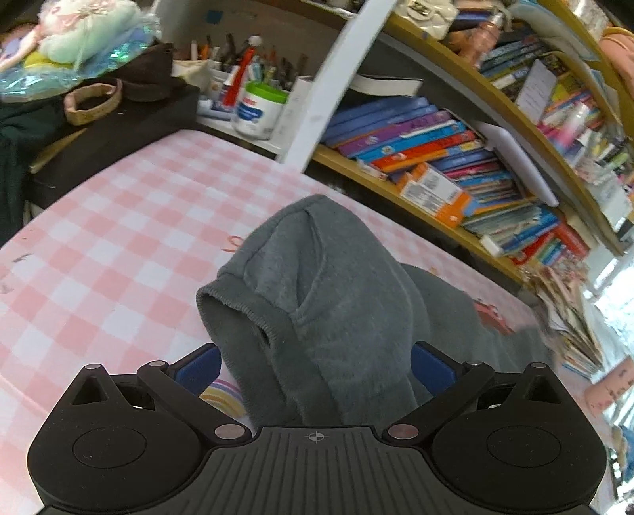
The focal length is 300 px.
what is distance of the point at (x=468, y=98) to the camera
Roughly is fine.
It's roughly 48 centimeters from the lens.
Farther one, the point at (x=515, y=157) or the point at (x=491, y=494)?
That would be the point at (x=515, y=157).
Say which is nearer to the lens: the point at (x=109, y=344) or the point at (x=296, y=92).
The point at (x=109, y=344) is closer to the camera.
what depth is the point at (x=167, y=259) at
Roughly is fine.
Depth: 23 centimeters.
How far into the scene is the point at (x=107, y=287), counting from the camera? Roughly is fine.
That's 18 centimeters.
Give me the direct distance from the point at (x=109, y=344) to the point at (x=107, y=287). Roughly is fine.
Straight line: 5 centimeters.
